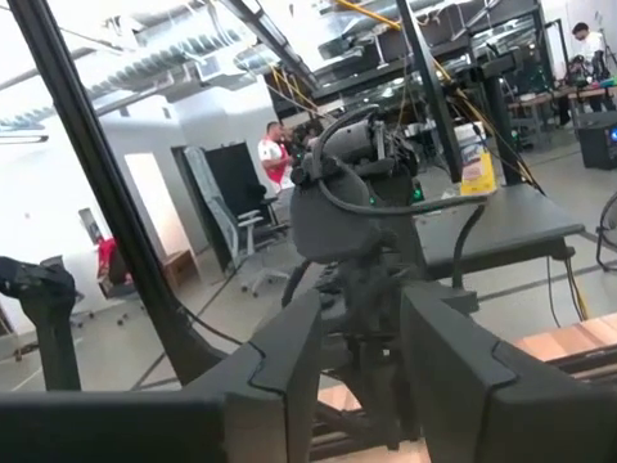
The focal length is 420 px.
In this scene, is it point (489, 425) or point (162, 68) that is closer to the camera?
point (489, 425)

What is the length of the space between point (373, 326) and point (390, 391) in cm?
5.4

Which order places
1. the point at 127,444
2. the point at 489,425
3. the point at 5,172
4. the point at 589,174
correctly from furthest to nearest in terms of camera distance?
the point at 5,172
the point at 589,174
the point at 489,425
the point at 127,444

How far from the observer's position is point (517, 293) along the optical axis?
8.523ft

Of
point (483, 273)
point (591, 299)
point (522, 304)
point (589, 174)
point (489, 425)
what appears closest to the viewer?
point (489, 425)

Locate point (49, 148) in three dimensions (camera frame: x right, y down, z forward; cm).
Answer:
(-303.5, -97.3, 497.5)

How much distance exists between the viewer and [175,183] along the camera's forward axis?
16.987 feet

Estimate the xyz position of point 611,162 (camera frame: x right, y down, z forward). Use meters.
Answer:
(3.191, -0.725, 4.238)

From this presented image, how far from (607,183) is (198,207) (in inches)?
174.80

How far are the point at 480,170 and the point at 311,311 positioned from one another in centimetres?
125.3

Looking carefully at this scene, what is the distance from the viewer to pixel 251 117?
5.251 meters

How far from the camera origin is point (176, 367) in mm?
621

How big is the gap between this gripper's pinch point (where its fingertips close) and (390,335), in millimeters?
230

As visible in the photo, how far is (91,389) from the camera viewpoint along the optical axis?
343.0 cm

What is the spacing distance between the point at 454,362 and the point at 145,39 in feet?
16.344

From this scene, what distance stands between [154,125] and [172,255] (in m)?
1.593

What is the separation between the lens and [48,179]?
16.339 feet

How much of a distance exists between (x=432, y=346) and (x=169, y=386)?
330.0 cm

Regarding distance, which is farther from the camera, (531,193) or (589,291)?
(589,291)

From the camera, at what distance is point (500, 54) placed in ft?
3.419

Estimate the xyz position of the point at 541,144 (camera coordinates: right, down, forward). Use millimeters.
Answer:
(3204, -1191, 5575)

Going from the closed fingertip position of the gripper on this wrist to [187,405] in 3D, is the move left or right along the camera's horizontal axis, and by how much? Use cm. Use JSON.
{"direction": "left", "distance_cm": 2.5}

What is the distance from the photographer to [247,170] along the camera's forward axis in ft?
16.593

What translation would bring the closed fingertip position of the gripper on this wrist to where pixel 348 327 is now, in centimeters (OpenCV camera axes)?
(1.7, 5.4, 21.0)

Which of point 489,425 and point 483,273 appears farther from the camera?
point 483,273

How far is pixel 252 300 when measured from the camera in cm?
403.0

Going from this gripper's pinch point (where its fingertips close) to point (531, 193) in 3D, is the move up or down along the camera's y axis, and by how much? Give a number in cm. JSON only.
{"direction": "up", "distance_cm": 12.0}
